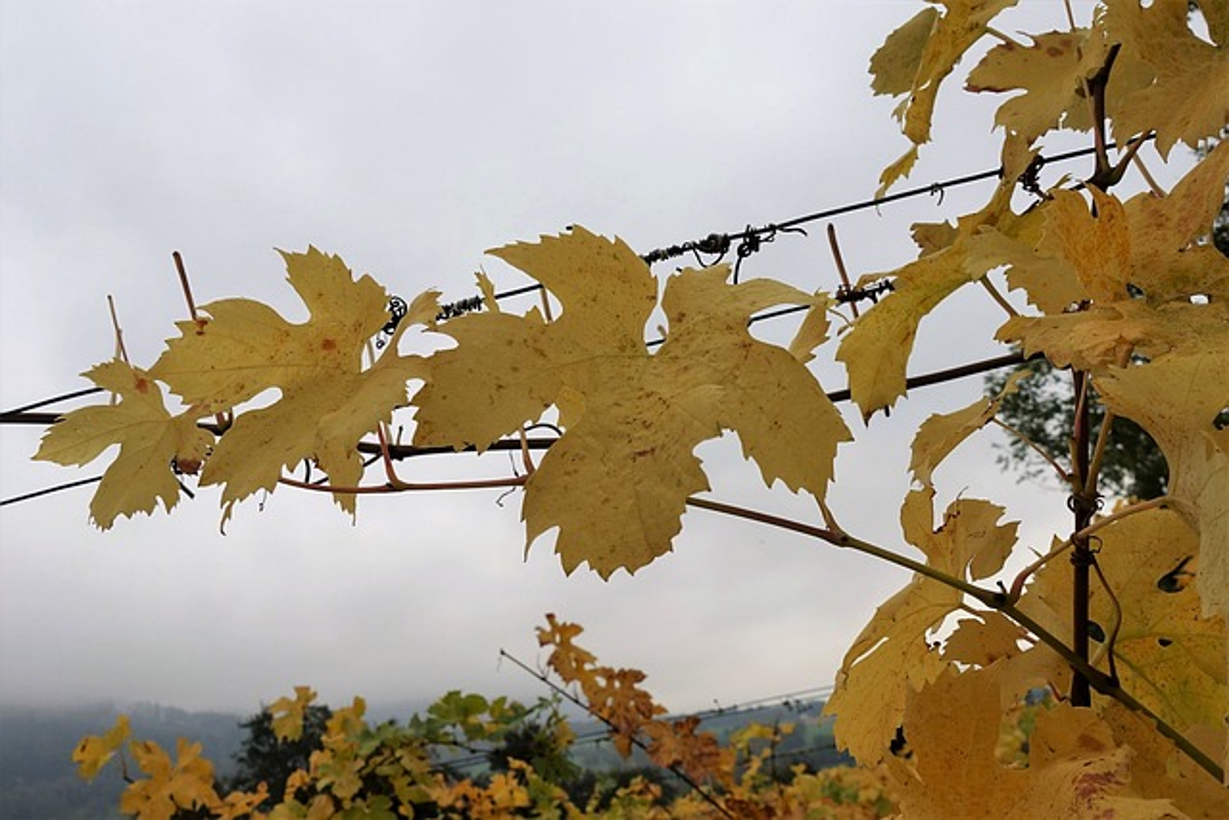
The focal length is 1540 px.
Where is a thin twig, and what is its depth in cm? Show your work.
Position in the image: (991, 602)
Opposite edges: (692, 498), (1222, 771)
Size in the image = √((1222 - 692)² + (771 - 498)²) = 596 px
True size ≈ 22.4 cm
Depth = focal length · true size / size in the image = 1540 · 22.4 / 596 = 57.9 cm
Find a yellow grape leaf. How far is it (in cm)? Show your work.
Position in the image: (626, 394)
Opposite edges: (427, 375), (842, 421)
Size in the image = √((842 - 427)² + (421 - 375)²) = 418 px
True size ≈ 13.9 cm
Depth = focal length · true size / size in the image = 1540 · 13.9 / 418 = 51.2 cm
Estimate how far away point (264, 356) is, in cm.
55.1
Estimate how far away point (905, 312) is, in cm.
62.5
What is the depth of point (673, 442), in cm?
49.5
